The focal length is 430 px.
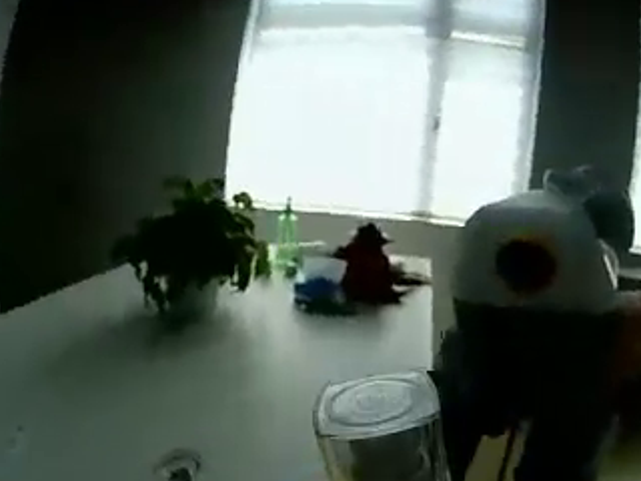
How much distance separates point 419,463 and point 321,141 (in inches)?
99.66

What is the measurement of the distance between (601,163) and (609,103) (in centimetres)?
38.9

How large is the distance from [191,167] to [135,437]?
2298 mm

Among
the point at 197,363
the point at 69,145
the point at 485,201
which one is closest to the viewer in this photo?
the point at 197,363

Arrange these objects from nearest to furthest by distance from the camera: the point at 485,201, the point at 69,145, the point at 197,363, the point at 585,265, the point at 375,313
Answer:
1. the point at 585,265
2. the point at 197,363
3. the point at 375,313
4. the point at 485,201
5. the point at 69,145

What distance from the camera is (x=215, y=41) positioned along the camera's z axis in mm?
2499

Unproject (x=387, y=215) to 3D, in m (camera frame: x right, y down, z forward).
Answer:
(0.387, -0.149, 2.464)

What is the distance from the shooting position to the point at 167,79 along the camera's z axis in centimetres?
258.8

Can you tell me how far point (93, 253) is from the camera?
2.856 metres

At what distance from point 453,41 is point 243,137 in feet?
4.602

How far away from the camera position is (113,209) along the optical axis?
278.1 cm

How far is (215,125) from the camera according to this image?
257.2 centimetres

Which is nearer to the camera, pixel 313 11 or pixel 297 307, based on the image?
pixel 297 307

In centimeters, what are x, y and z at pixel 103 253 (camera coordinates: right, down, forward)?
(-160.9, 3.6, 284.5)

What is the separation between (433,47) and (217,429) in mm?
2379

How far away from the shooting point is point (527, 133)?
7.260 feet

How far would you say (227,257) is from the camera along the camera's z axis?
99.8 cm

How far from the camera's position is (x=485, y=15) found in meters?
2.186

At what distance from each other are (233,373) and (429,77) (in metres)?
2.134

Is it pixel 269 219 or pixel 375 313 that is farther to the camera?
pixel 269 219

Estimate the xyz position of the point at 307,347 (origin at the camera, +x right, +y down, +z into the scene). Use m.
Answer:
(-0.031, 0.228, 0.898)

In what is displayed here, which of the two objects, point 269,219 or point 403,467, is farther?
point 269,219

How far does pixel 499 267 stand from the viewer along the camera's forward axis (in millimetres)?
173
